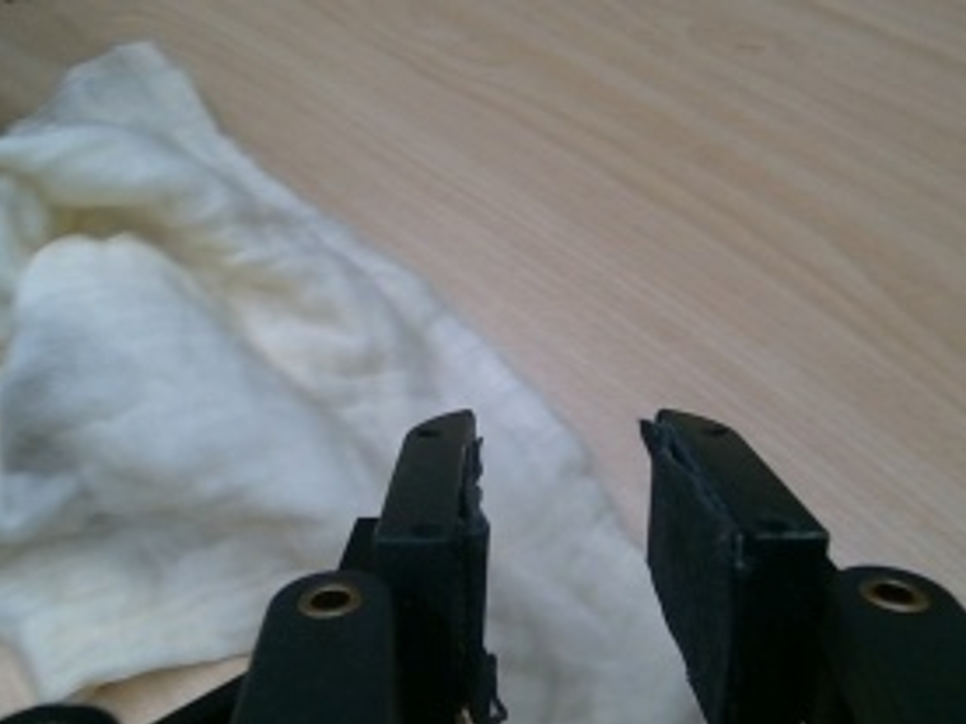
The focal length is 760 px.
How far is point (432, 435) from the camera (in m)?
0.097
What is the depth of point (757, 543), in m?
0.069
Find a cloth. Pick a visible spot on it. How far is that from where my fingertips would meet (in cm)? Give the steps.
Where the fingertips would meet: at (559, 463), depth ≈ 11.2 cm
Cloth: at (162, 421), depth ≈ 15.5 cm
Ahead = object depth − fingertip depth = 15.5 − 11.2 = 4.3 cm
Right of the fingertips ≈ -7.8 cm
Down from the fingertips ≈ -0.6 cm
Total distance = √(ahead² + right² + down²) = √(4.3² + (-7.8)² + (-0.6)²) = 8.9 cm
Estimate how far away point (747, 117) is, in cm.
24.2
